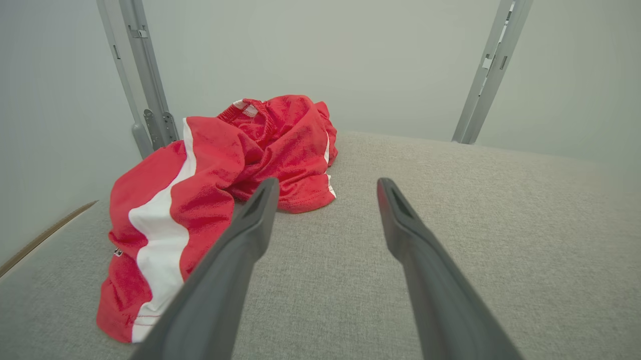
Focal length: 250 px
Looking at this photo, would you say the ribbed red waistband at x=250, y=109 is nearer to the camera than point x=528, y=150? Answer: Yes.
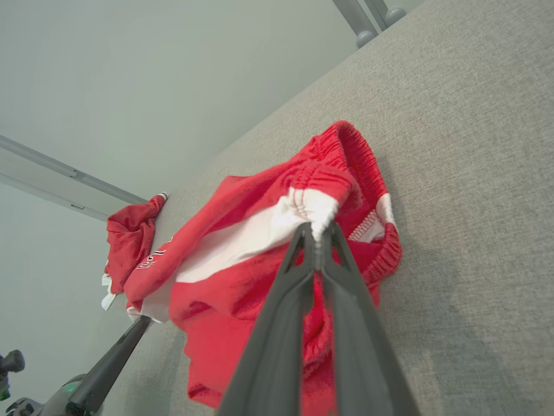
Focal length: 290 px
Looking at this photo, would you say point x=303, y=29 is nearer to the camera than the garment at x=262, y=243? Answer: No.
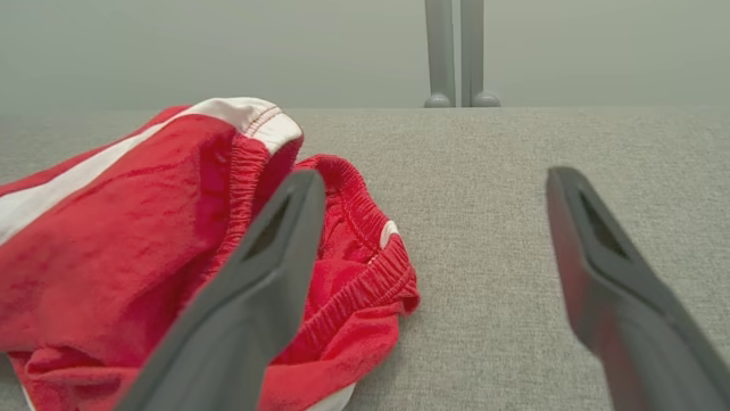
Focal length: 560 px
Looking at this photo, would you say point x=666, y=237 is nearer to the camera than point x=47, y=153? Answer: Yes.
